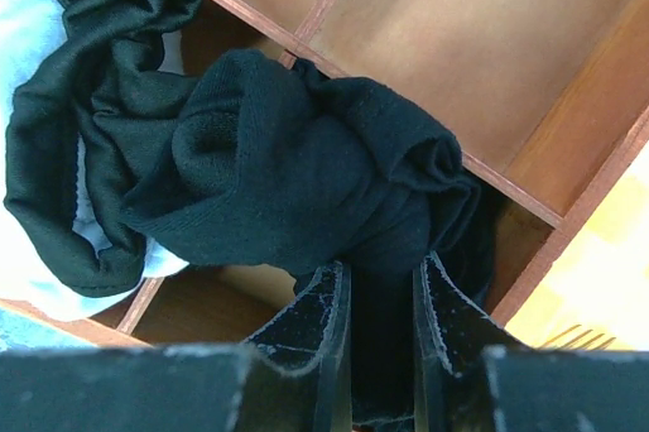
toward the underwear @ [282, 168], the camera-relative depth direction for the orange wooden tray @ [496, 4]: closer
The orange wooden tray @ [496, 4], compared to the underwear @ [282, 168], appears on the right side in the image.
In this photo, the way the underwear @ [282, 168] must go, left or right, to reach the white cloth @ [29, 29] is left.
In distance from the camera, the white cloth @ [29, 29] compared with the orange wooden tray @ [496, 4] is closer.
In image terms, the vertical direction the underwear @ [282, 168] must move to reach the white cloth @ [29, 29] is up.
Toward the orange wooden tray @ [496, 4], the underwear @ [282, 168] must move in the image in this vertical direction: up.
